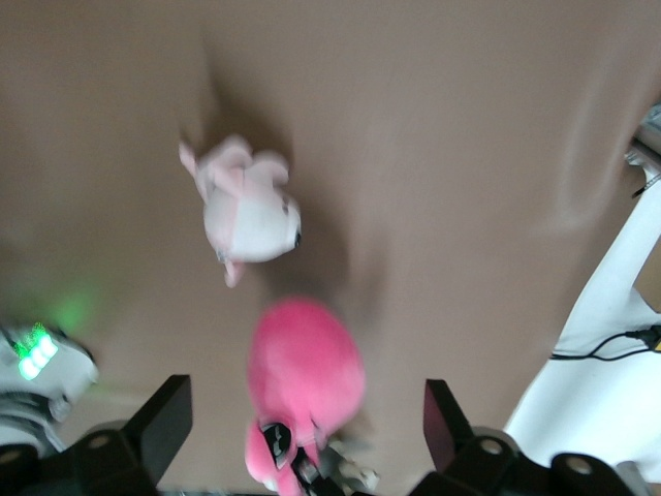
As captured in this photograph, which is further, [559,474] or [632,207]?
[632,207]

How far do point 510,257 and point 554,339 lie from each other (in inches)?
9.38

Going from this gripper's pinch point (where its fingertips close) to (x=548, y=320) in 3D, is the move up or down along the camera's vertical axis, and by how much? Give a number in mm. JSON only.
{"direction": "down", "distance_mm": 61}

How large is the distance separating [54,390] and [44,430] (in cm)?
6.8

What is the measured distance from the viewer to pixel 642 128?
491mm

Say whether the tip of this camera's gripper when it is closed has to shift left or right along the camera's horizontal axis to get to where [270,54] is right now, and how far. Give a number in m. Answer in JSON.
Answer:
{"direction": "left", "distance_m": 0.063}

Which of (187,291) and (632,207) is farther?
(187,291)

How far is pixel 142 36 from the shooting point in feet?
1.479

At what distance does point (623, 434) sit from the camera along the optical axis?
94.4 centimetres

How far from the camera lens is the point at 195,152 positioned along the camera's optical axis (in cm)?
53.8

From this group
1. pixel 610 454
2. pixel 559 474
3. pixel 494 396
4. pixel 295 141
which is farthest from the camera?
pixel 610 454

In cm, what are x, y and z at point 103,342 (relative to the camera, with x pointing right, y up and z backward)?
(-46.6, -18.3, -80.5)

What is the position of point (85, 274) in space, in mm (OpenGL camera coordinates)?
(-431, -38, -690)

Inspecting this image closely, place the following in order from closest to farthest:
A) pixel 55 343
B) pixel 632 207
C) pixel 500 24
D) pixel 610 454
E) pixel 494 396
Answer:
pixel 500 24, pixel 632 207, pixel 55 343, pixel 494 396, pixel 610 454

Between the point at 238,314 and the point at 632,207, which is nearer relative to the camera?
the point at 632,207

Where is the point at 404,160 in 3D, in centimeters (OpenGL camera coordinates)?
(9.4, 12.3, -53.5)

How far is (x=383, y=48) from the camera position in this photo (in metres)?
0.448

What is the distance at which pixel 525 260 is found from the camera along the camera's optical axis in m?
0.635

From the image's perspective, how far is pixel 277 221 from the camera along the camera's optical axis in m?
0.480

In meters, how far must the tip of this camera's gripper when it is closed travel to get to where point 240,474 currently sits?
1.206

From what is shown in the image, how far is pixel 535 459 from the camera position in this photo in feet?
3.410

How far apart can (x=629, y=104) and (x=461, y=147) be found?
0.648 feet

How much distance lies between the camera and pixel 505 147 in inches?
20.28

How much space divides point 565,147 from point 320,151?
0.316 meters

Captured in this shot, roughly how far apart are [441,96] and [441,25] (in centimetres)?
7.7

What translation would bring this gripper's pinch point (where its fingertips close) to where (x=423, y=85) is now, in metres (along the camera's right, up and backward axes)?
(0.117, 0.260, -0.308)

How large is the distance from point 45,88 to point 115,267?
0.294 m
